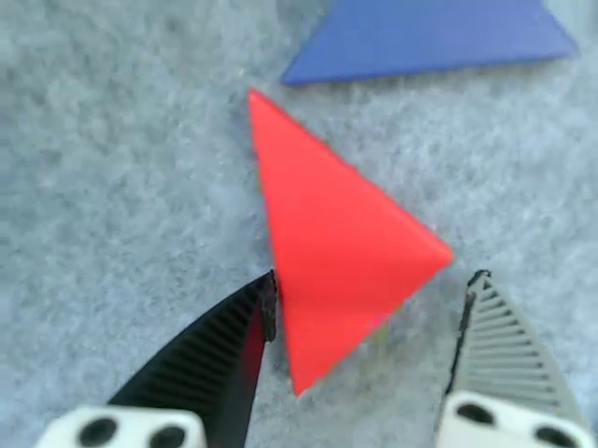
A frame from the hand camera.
Operator: As seen in the photo, which lies farther from the camera: the surface at (283, 360) or the red triangle @ (341, 246)? Answer in a sentence.
Robot: The surface at (283, 360) is deeper.
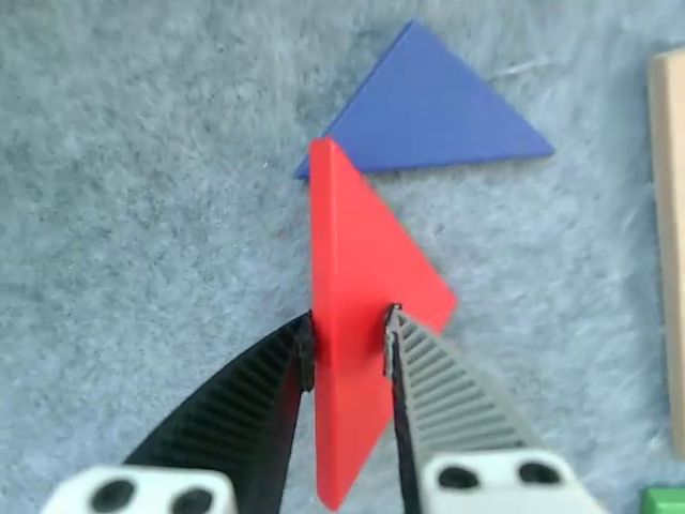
Operator: As seen in the photo, which lies farther from the camera: the surface at (44, 261) or the purple-blue triangle @ (434, 107)? Answer in a sentence.
Robot: The surface at (44, 261) is deeper.
